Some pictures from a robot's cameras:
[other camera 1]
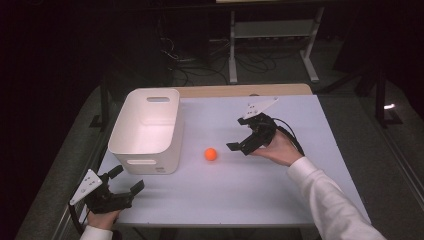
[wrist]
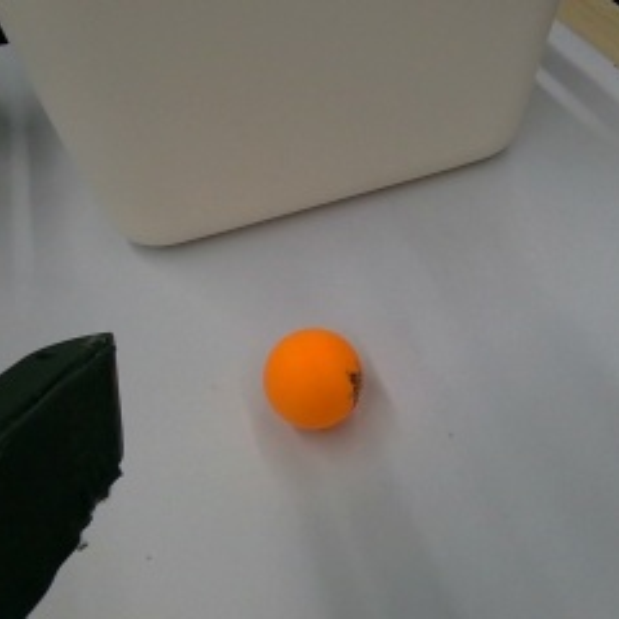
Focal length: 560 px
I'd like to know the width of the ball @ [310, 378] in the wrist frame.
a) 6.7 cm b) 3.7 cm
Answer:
b)
